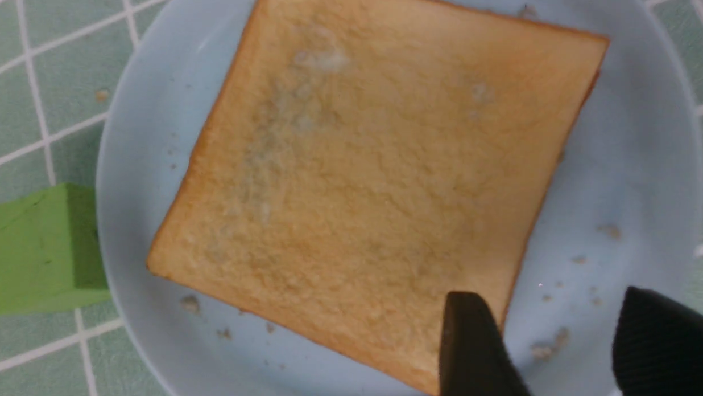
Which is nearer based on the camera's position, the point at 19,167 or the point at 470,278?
the point at 470,278

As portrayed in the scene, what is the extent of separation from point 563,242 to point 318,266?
76 millimetres

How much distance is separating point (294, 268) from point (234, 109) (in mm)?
57

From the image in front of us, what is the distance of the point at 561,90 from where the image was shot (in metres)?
0.153

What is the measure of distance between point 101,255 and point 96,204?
17 millimetres

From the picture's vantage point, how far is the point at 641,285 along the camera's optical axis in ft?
0.502

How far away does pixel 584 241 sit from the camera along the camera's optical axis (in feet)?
0.519

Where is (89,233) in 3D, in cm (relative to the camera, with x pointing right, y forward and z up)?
(-8.5, 16.8, -1.1)

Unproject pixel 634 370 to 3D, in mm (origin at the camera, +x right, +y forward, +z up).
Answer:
(57, 104, -35)

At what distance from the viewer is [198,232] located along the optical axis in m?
0.165

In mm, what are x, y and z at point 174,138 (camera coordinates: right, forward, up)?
(-65, 189, 22)

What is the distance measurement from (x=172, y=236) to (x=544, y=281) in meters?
0.118

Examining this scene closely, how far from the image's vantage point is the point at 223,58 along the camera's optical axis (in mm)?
195

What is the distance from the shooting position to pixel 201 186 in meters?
0.168

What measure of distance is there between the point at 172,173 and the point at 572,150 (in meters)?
0.137

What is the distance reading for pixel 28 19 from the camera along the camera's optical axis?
22.4 cm

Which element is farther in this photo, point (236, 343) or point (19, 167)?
point (19, 167)

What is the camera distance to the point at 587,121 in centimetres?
16.3

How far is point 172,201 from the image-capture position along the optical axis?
17.1 cm

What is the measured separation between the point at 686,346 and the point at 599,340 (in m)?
0.062

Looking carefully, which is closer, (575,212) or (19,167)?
(575,212)
